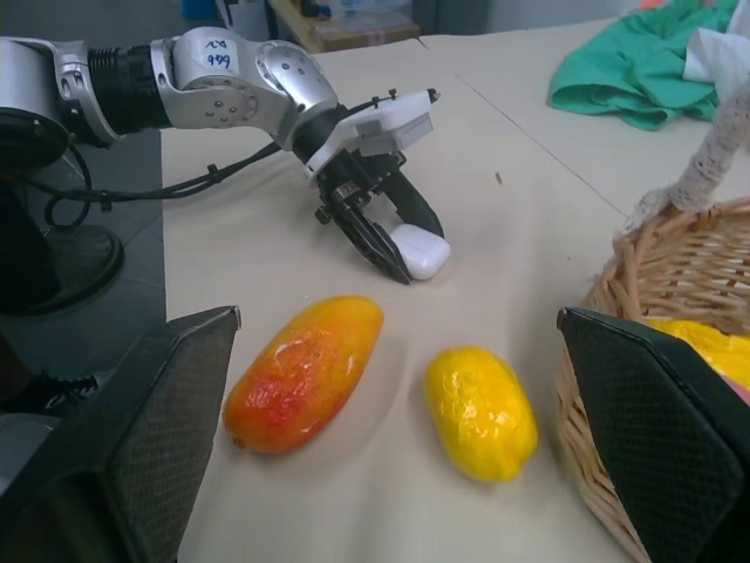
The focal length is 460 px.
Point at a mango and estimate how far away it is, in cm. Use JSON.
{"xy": [302, 378], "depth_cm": 22.9}
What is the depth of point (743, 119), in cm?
19.5
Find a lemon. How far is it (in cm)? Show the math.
Pixel: (477, 404)
Edges: (455, 348), (508, 479)
Span in the image = sqrt((508 - 455)^2 + (479 - 348)^2) = 141 px
Actual span ≈ 6.8 cm
Depth = focal length * actual span / span in the image = 460 * 6.8 / 141 = 22.2 cm
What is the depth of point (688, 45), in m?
0.547
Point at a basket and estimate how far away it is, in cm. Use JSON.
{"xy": [683, 269], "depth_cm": 26.1}
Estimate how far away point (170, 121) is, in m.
0.315
